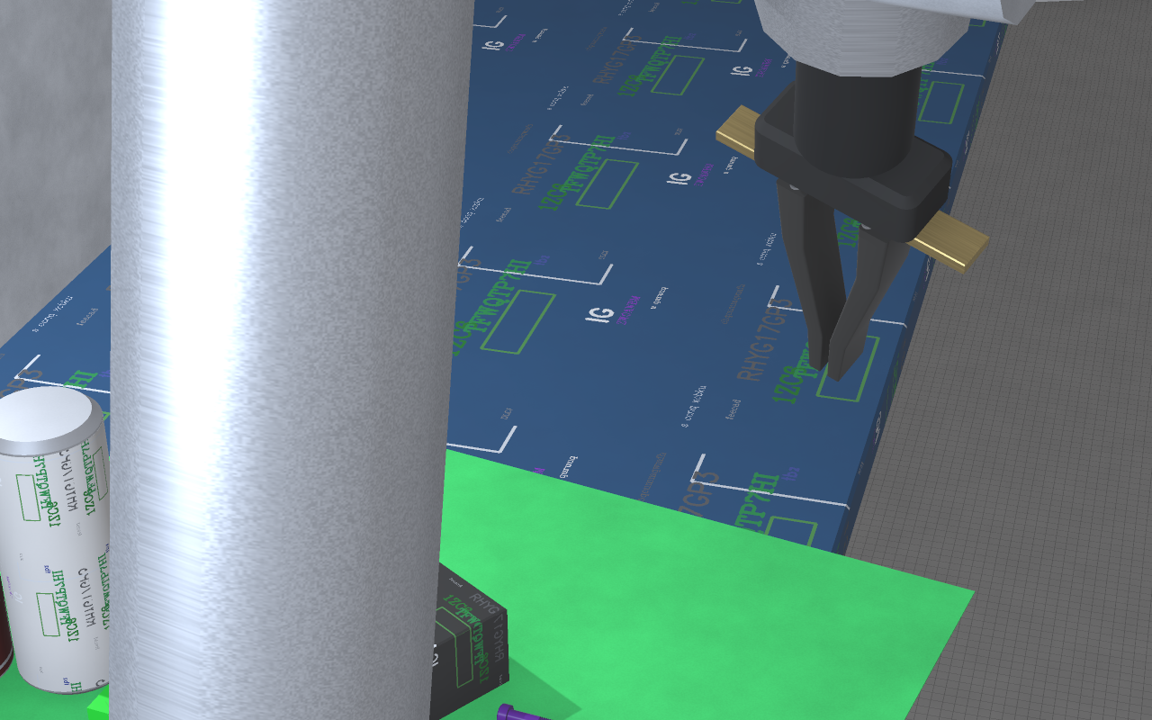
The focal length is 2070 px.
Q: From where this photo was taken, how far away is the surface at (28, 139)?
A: 61.5 in
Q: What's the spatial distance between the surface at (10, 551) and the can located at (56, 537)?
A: 0.9 in
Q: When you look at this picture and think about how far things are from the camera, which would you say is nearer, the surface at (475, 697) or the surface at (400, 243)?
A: the surface at (400, 243)
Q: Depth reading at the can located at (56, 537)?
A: 34.7 in
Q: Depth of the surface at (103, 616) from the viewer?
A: 35.9 in
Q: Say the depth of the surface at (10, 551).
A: 35.0 in
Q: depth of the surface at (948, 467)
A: 108.8 in
